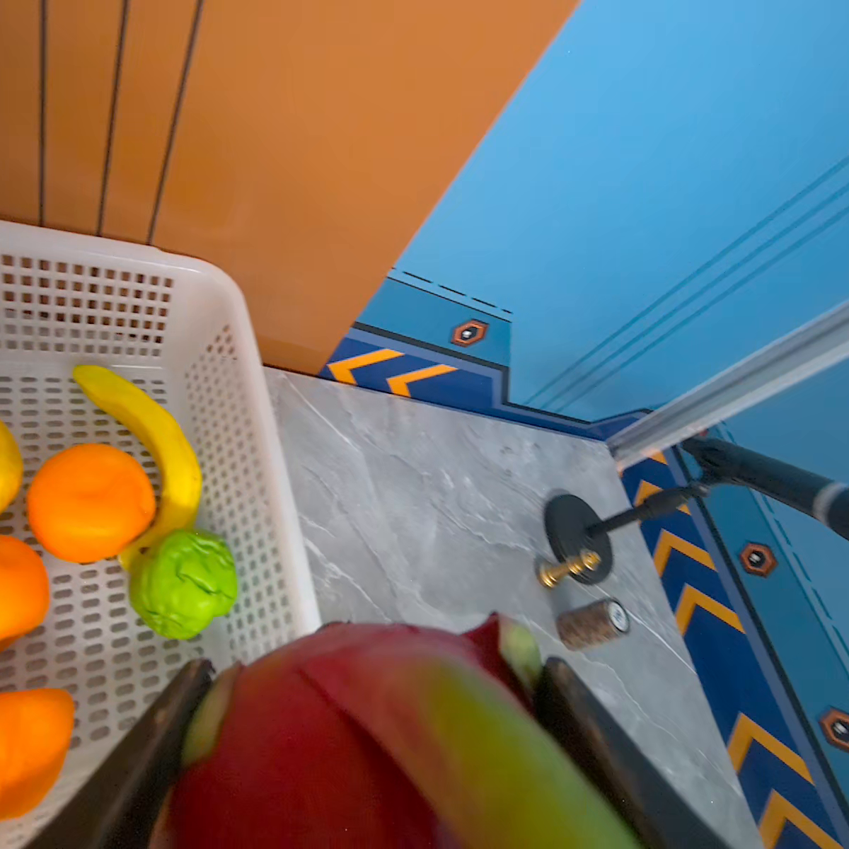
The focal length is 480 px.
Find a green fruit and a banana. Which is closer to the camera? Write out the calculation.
Green fruit: at (184, 579), depth: about 30.8 cm
Banana: at (108, 390), depth: about 37.8 cm
Depths: 30.8 < 37.8
Closer: green fruit
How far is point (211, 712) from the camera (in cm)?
8.2
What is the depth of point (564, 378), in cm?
66.7
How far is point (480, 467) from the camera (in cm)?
62.0
